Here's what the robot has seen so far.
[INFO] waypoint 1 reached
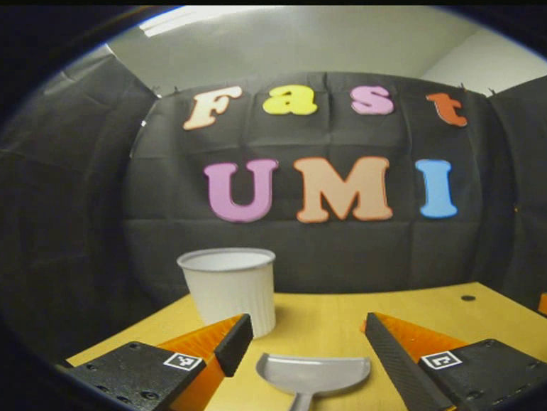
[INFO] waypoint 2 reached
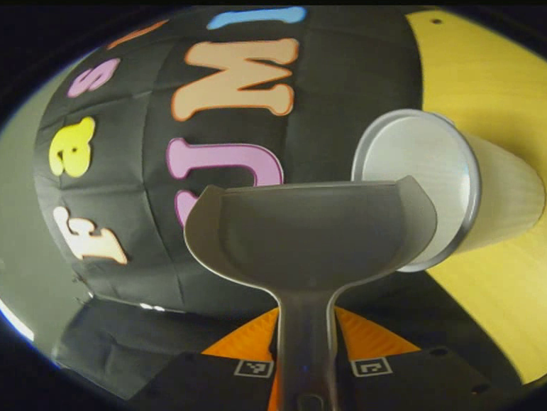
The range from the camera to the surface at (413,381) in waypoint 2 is 41 millimeters.
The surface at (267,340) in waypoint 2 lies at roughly 86 millimeters from the camera.
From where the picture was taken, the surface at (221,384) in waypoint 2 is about 51 millimeters away.
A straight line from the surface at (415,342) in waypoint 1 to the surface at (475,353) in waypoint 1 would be 41 millimeters long.
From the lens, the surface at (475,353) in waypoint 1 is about 44 millimeters away.
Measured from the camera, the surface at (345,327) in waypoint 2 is 93 millimeters away.
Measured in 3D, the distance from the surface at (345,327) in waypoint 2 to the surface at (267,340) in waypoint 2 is 40 millimeters.
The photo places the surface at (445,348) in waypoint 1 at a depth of 65 millimeters.
